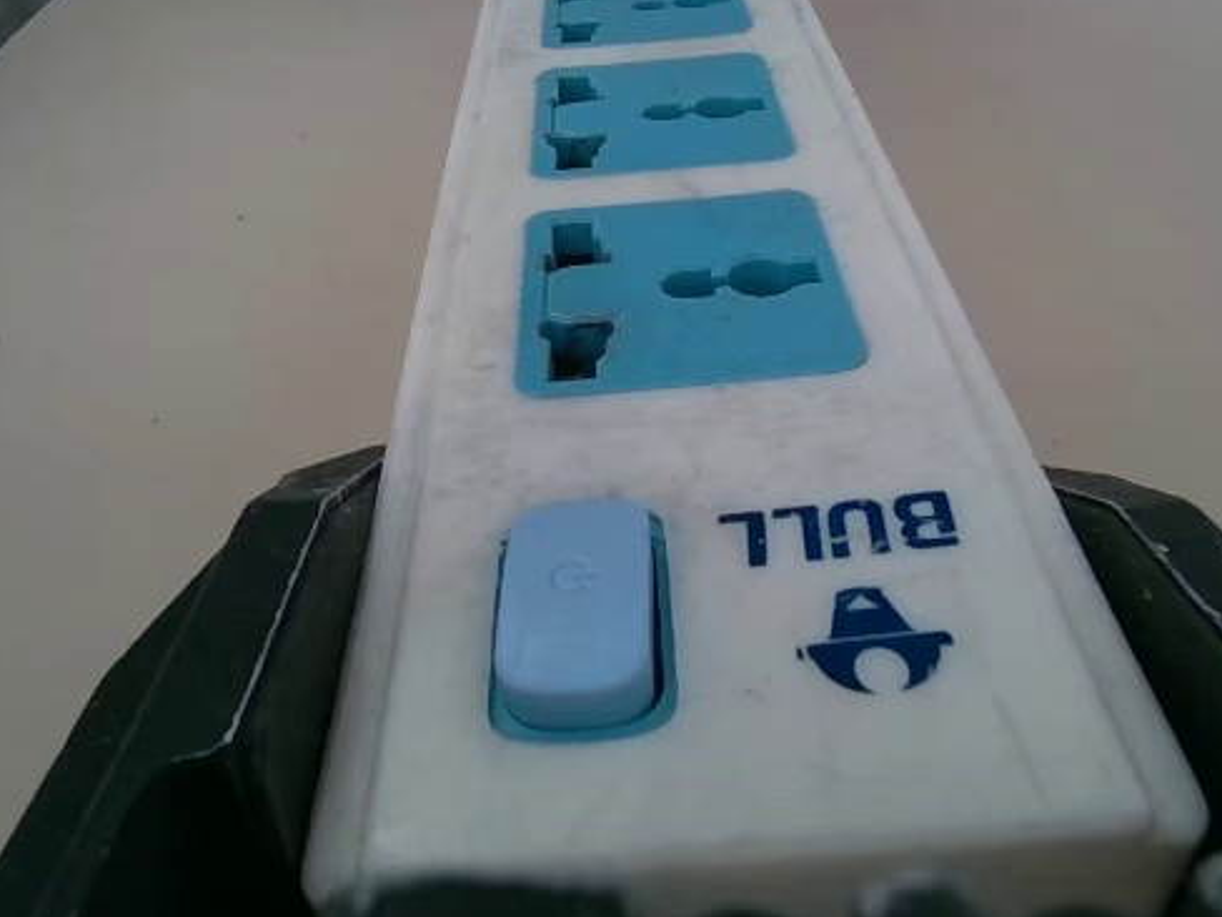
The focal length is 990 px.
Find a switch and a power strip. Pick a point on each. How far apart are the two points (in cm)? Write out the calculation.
Switch: at (577, 600), depth ≈ 6.8 cm
Power strip: at (734, 625), depth ≈ 7.0 cm
Offset across the image ≈ 1.1 cm
Depth offset = 7.0 − 6.8 = 0.2 cm
Total distance = √(offset across the image² + depth offset²) = √(1.1² + 0.2²) = 1.1 cm
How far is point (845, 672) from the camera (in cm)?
6.7
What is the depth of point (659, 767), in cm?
6.3
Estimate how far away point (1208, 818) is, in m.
0.061
